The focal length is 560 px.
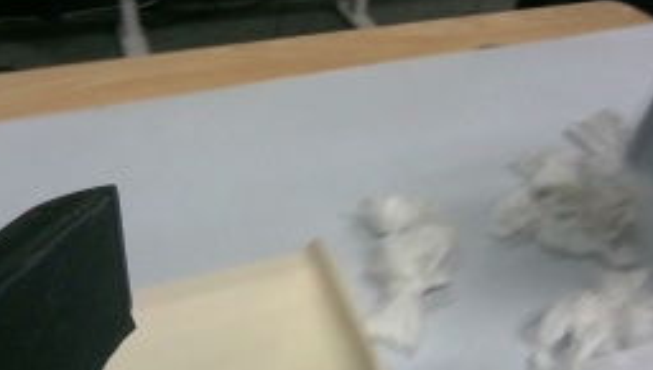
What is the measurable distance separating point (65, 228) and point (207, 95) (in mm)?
322

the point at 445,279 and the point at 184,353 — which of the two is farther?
the point at 445,279

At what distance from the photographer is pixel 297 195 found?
314mm

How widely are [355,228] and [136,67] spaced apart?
25.1 cm

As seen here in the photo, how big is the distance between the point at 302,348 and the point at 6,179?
192mm

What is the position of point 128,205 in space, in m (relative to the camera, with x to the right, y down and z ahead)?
(-0.105, 0.011, 0.298)

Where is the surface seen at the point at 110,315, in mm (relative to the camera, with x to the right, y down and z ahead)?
(-32, 20, 84)

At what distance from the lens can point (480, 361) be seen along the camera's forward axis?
0.789 ft

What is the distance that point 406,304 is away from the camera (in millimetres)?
259

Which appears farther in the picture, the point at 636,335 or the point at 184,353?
the point at 636,335

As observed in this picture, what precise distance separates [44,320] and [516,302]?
0.780ft

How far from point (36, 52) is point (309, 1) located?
3.137 feet

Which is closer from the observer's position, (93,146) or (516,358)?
(516,358)

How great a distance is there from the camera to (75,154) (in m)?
0.326

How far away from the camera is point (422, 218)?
30.7cm

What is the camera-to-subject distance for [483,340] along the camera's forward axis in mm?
248

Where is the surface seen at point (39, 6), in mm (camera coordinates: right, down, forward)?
(-822, -513, 1614)

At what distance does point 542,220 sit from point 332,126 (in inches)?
5.71

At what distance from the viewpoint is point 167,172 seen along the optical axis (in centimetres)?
32.1

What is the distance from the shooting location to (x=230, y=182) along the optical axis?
31.9 cm

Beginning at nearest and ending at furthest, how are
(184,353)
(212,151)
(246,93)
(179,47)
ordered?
(184,353) < (212,151) < (246,93) < (179,47)

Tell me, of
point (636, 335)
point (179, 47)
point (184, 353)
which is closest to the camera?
point (184, 353)

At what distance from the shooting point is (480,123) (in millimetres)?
385
